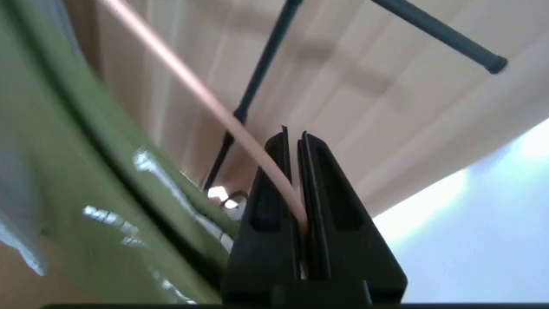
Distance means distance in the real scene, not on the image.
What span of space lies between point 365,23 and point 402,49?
130 mm

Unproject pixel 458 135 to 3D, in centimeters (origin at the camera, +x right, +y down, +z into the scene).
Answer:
(55.4, -5.6, 84.3)

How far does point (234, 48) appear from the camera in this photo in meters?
0.710

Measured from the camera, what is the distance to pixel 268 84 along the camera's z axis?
819mm

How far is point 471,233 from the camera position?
0.843 m

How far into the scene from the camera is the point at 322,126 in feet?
3.171

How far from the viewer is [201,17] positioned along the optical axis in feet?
2.117

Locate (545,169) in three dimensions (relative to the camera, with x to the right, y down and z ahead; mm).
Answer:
(713, 40, 734)

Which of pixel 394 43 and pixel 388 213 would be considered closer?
pixel 394 43

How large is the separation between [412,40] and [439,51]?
7.9 cm

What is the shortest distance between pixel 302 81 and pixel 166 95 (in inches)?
16.32

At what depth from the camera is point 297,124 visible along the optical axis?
96.8cm

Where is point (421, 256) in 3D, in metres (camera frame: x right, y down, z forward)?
(0.502, 0.349, 0.957)

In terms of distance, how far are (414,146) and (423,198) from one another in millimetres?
218

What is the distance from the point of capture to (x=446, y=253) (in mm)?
890

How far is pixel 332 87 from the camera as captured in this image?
2.716ft

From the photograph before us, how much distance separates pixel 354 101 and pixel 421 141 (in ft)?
0.846

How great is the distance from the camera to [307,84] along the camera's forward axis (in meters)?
0.822

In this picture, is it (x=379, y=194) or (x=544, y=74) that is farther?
(x=379, y=194)

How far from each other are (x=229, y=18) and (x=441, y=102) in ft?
2.014

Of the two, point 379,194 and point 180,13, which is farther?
point 379,194
